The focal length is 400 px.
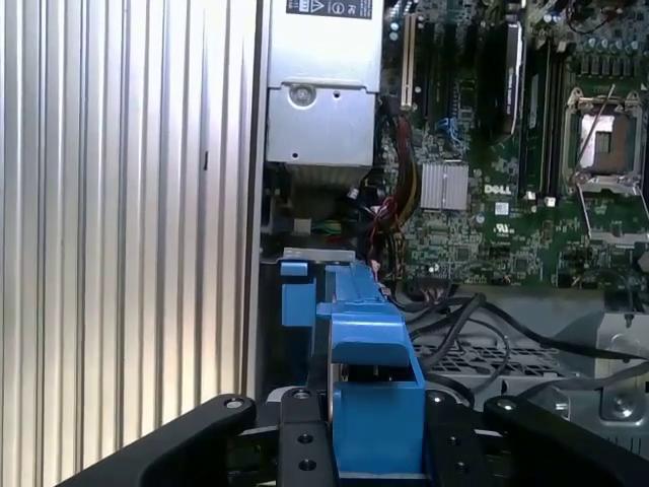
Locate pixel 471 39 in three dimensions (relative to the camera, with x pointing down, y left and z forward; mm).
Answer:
(-198, -139, 376)

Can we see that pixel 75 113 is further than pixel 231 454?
Yes

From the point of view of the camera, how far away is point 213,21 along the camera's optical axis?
1.302 feet

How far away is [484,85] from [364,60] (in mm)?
182

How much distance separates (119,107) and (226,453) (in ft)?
1.288

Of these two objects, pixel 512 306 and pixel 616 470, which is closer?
pixel 616 470

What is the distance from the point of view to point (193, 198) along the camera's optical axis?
1.328 feet

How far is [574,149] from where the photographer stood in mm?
383

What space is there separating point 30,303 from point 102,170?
15.2 cm

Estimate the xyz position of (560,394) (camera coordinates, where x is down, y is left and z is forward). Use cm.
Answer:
(9.4, -15.3, 25.8)

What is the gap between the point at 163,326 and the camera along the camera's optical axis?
406 mm

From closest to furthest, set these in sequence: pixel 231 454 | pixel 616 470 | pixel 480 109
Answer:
pixel 616 470
pixel 231 454
pixel 480 109

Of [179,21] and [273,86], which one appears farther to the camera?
[179,21]

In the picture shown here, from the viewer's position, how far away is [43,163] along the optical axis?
394 mm

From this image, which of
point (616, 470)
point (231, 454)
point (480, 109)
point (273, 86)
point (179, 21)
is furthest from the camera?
point (179, 21)

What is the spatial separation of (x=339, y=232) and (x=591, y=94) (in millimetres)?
286

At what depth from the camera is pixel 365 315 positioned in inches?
4.50

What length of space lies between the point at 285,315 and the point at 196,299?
192 mm

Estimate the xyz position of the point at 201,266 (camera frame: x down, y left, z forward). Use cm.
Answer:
(1.8, 12.4, 40.7)

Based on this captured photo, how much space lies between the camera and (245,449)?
10.5 centimetres

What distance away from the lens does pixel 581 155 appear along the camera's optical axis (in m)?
0.380

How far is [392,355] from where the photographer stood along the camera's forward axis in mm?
105

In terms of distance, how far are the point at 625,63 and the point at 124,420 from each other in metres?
0.605
